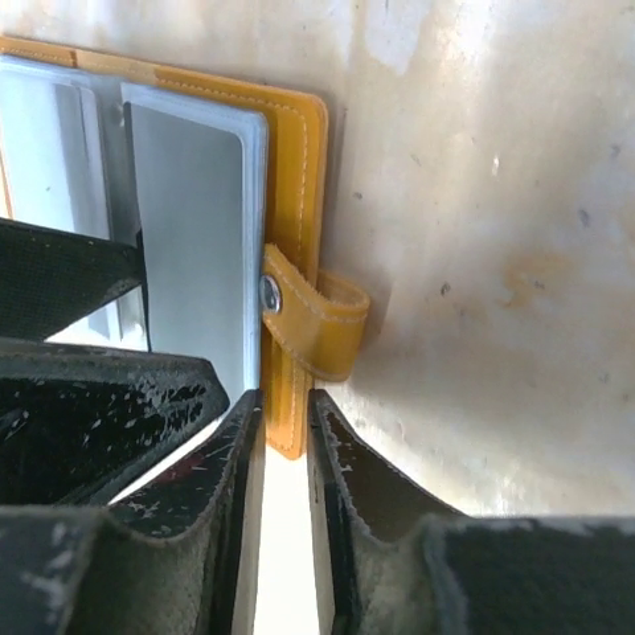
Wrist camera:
How far away is the wallet at [315, 314] from the hand's fingertips? Reply in plain English.
Distance is 1.2 inches.

